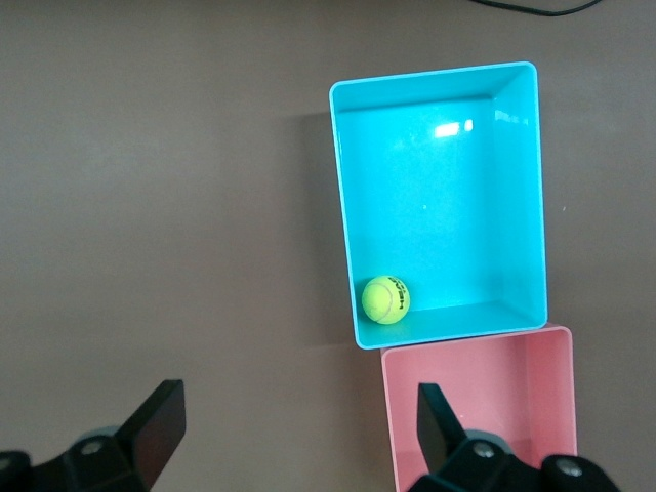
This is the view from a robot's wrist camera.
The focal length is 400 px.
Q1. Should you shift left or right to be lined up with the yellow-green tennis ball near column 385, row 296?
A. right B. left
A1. A

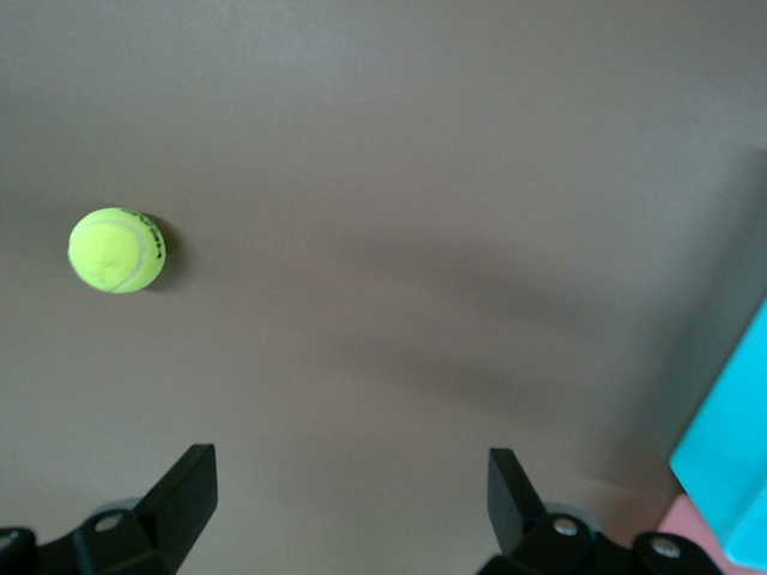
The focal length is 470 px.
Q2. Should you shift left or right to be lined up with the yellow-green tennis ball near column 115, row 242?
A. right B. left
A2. B

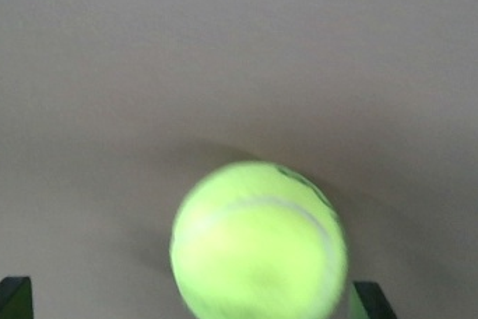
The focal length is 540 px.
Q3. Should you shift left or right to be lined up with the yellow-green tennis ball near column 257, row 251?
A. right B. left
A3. A

